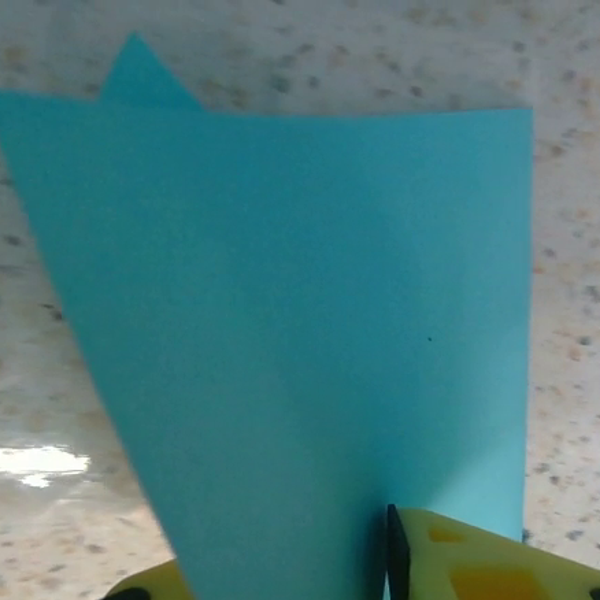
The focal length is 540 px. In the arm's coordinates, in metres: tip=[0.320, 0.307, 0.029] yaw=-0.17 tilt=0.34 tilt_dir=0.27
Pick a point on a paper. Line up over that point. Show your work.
Paper: pixel (295, 295)
Where the gripper would land: (352, 504)
Gap right in the image ≈ -0.008 m
Gap up in the image ≈ 0.039 m
Image right, in the arm's axes = (cos(yaw), sin(yaw)) = (cos(-0.17), sin(-0.17)) = (0.986, -0.169)
Image up, in the arm's axes = (-sin(yaw), cos(yaw)) = (0.169, 0.986)
Move = gap right × image right + gap up × image up = -0.008 × (0.986, -0.169) + 0.039 × (0.169, 0.986) = (-0.001, 0.040) m
New position = tip + move = (0.320, 0.307) + (-0.001, 0.040) = (0.319, 0.347) m
Length of the move = √((-0.001)² + 0.040²) = 0.040 m
Lined up before moving (within 0.02 m)? 0.040 ≥ 0.02, so no
